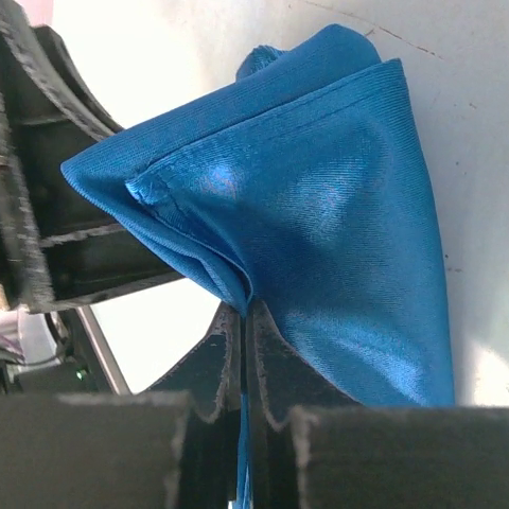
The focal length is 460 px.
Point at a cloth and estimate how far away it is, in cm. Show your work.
Position in the image: (265, 185)
Edge pixels: (239, 310), (406, 81)
Size in the image = √((406 − 239)² + (310 − 81)²) = 283 px
Physical size ≈ 7.8 cm
Distance from the camera = focal length × physical size ÷ size in the image = 460 × 7.8 ÷ 283 = 12.7 cm
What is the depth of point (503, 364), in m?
0.132
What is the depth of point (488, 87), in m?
0.126
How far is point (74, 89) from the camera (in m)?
0.178
